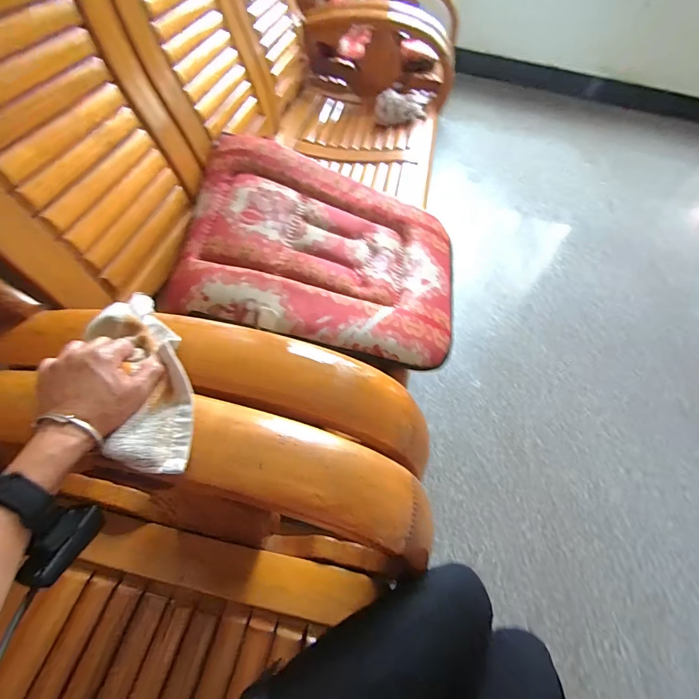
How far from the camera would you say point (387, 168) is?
133.3cm

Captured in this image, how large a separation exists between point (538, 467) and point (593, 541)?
8.32 inches

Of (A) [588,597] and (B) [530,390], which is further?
(B) [530,390]

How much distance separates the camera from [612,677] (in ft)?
2.741

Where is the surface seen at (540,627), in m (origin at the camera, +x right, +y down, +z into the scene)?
(0.422, 0.614, 0.869)

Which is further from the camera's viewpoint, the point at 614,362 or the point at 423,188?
the point at 614,362

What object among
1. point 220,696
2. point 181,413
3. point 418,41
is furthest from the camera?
point 418,41

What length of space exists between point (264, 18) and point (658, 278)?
6.204ft

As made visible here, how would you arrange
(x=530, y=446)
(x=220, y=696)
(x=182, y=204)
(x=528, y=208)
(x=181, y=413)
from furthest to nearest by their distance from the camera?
(x=528, y=208) > (x=530, y=446) > (x=182, y=204) > (x=220, y=696) > (x=181, y=413)

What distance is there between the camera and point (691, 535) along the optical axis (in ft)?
3.453

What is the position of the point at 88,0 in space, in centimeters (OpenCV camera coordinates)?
(-45.0, -60.1, 67.8)

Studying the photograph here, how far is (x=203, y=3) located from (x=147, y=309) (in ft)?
3.056

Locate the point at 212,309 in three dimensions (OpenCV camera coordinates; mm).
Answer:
(-257, -74, 738)

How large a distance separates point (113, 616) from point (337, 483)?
1.314 ft

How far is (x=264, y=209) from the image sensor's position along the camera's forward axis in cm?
86.5

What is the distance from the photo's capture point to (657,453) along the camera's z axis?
120.5 cm

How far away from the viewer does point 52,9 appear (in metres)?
0.619

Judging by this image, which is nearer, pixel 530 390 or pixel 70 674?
pixel 70 674

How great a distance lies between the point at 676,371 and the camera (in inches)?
57.33

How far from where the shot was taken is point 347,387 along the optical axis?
50.6 cm

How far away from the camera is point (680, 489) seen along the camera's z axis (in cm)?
112.7

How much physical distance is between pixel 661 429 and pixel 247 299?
135.8 cm

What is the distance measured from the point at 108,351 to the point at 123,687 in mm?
439
